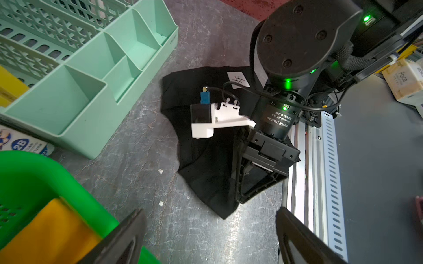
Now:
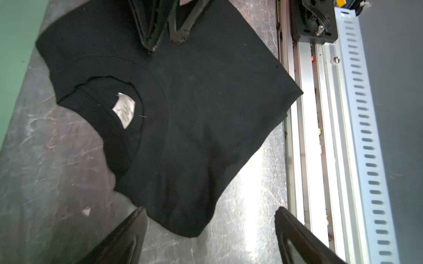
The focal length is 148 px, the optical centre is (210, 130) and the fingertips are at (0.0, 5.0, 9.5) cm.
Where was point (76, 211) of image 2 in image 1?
[155, 168]
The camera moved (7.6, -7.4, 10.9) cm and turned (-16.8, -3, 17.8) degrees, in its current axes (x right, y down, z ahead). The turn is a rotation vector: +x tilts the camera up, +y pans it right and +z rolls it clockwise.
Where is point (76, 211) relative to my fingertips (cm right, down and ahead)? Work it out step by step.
Match in image 1: (155, 168)
Lens distortion: small
With the camera's turn undone = (155, 168) rotated by (16.8, 3, -17.8) degrees = (173, 137)
Parallax in x = 173 − 76 = 97 px
Pixels from centre = 173 − 210 = -37 px
Depth = (focal length × move right − pixels from centre × move ahead) ÷ parallax = (148 × 7.6 − (-37) × 10.9) ÷ 97 = (1124.8 − (-403.3)) ÷ 97 = 1528.1 ÷ 97 = 15.8 cm
Right of the camera ≈ -14.3 cm
Down from the camera ≈ 8.1 cm
From the fingertips = (right, down, depth) − fingertips = (-14.3, 8.1, 15.8) − (0.0, 5.0, 9.5) = (-14.3, 3.1, 6.3) cm
Between the fingers? no
